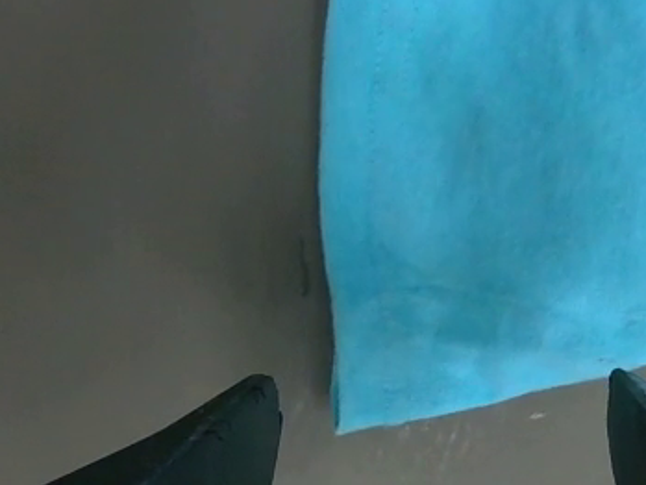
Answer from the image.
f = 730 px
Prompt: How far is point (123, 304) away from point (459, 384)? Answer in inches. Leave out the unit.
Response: 3.1

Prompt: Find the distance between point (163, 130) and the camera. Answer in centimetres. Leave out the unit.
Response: 15.5

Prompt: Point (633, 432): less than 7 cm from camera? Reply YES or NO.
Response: NO.

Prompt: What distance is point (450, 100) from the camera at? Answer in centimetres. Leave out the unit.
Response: 15.6

